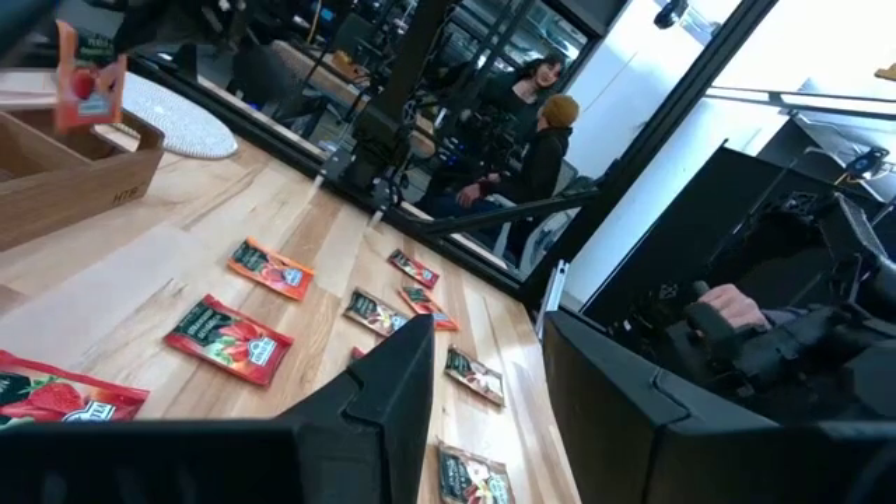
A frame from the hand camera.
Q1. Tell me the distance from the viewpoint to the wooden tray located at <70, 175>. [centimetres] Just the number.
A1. 30.2

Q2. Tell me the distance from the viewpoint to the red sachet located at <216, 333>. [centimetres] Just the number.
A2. 32.6

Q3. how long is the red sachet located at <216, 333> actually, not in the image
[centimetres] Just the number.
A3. 7.4

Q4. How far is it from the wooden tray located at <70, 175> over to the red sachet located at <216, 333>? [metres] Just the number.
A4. 0.142

